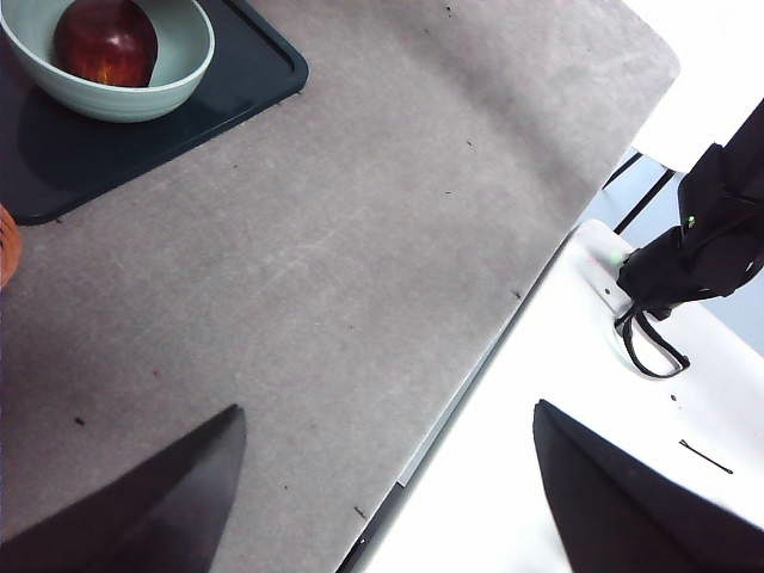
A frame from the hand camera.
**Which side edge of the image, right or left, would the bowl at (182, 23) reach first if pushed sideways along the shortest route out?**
left

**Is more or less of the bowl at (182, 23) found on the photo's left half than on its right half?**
more

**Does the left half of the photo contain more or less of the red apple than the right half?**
more

